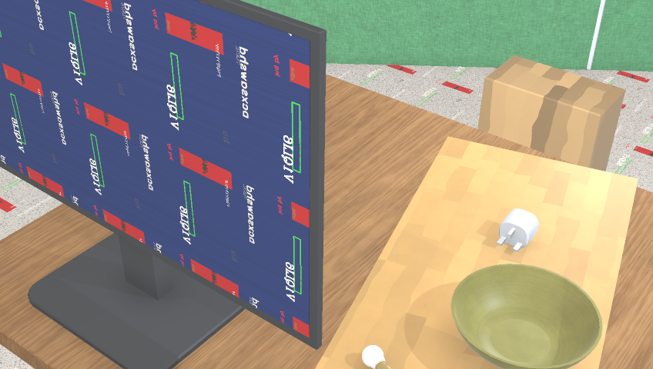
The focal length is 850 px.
Comparing the monitor at x=172, y=165 with the bowl at x=526, y=317, the nearer to the camera is the monitor.
Between pixel x=491, y=267 and pixel x=525, y=175, the greater distance from the camera belongs to pixel x=525, y=175.
Pixel x=544, y=66 lies at roughly 254.0 centimetres from the camera.
A straight line from the plug at x=517, y=229 to the monitor at x=172, y=165 would be 46.6 centimetres long.
A string stretched from the bowl at x=526, y=317 to pixel x=463, y=164 would measure 32.2 centimetres.
The distance from the camera to the plug at x=517, y=229 comes out to 106.6 centimetres.
In this image, pixel x=530, y=106 is behind pixel x=286, y=324 by roughly 160.9 centimetres.
